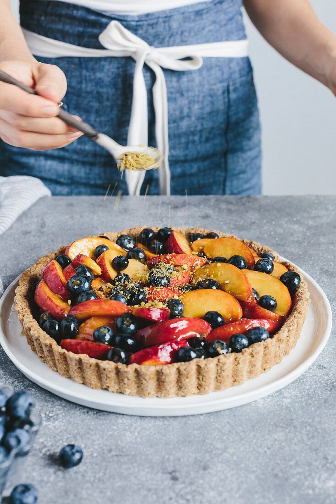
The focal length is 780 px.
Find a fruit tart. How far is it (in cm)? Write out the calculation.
Location: (162, 310)
Opposite edges: (17, 312), (305, 310)
Apparent span = √((305 − 17)² + (312 − 310)²) = 288 px
Actual span ≈ 25.3 cm
Depth = focal length × actual span / apparent span = 780 × 25.3 / 288 = 68.5 cm
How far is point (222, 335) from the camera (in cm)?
65.7
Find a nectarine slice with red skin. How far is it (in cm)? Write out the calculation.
Location: (173, 331)
Opposite edges: (136, 337), (210, 325)
Apparent span = √((210 − 136)² + (337 − 325)²) = 75 px
Actual span ≈ 6.1 cm
Depth = focal length × actual span / apparent span = 780 × 6.1 / 75 = 63.4 cm
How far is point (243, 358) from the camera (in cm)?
63.7
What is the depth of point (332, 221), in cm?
96.8
